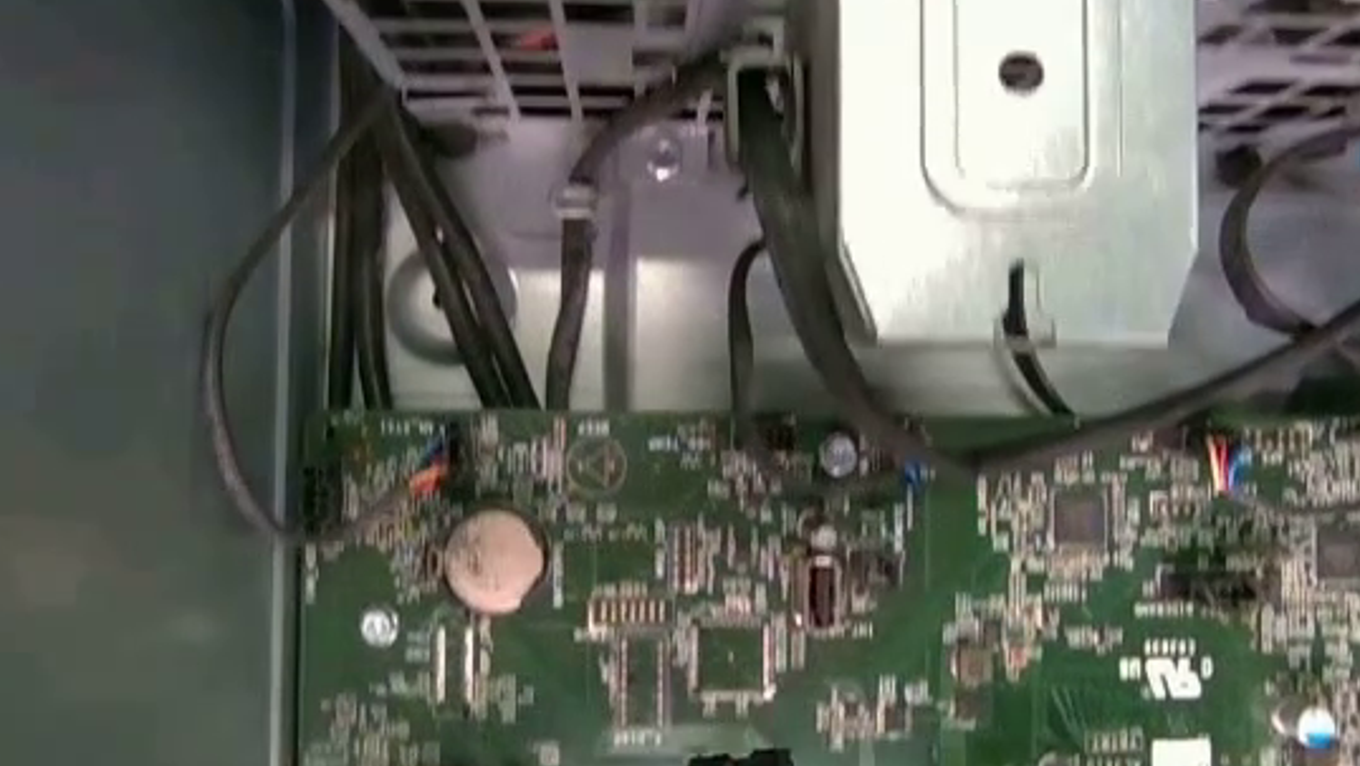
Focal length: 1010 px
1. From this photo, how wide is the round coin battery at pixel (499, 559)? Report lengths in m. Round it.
0.02 meters.
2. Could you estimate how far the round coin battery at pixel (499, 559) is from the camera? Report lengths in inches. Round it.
8 inches.
